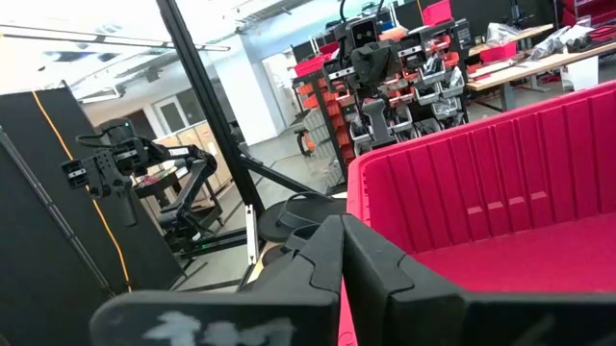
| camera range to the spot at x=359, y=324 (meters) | 0.08 |
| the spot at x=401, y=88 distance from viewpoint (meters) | 2.28 |
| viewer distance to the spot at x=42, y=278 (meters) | 1.96 |
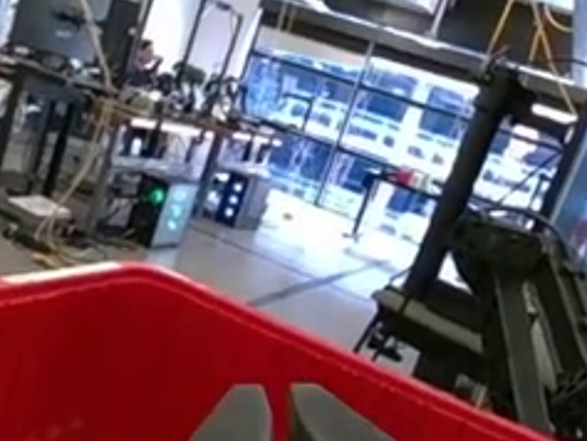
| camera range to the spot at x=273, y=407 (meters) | 0.62 |
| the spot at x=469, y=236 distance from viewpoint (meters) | 0.88 |
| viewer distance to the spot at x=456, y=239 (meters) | 0.89 |
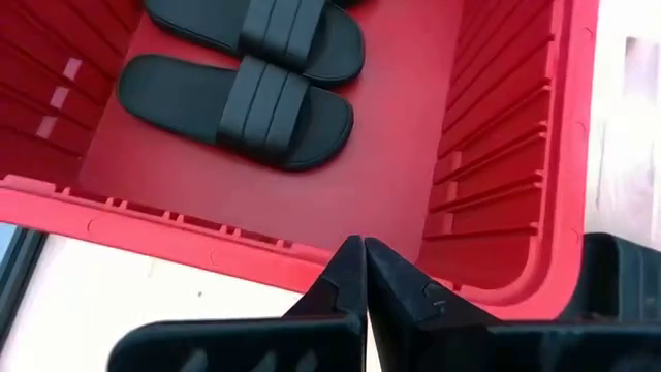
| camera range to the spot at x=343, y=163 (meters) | 0.38 |
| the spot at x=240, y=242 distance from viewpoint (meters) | 0.17 |
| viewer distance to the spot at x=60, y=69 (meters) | 0.31 |
